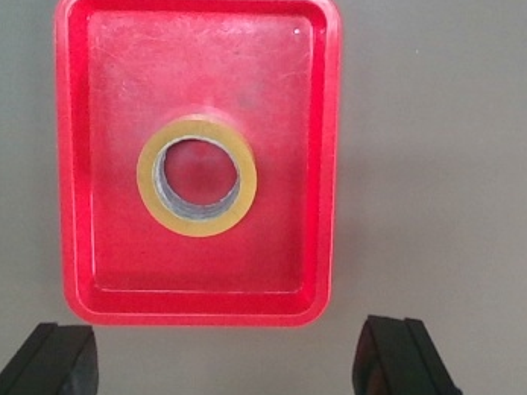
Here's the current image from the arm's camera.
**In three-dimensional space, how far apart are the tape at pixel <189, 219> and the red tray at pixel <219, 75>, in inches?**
Roughly 5.6 in in a straight line.

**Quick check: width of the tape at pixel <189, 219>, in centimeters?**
11.0 cm

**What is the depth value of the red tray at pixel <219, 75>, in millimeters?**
I'd say 578 mm.

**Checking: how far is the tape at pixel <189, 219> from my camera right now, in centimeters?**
The camera is 55.0 cm from the tape at pixel <189, 219>.

